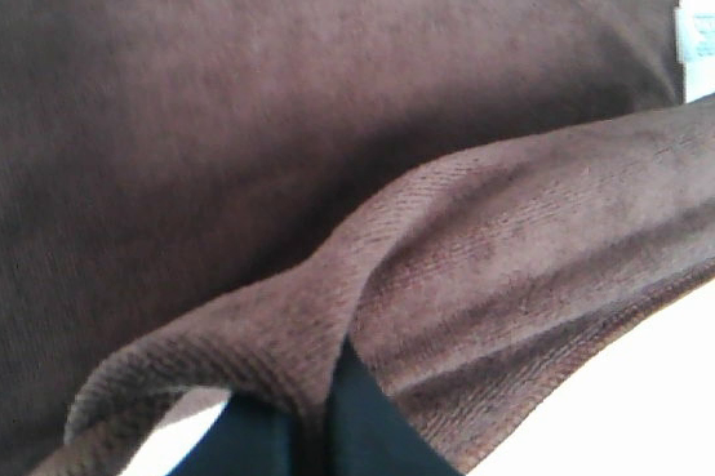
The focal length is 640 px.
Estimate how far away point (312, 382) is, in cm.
9.2
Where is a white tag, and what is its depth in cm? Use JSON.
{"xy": [693, 25], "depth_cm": 31.7}
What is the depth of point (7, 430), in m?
0.17
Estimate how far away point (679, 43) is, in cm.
31.5
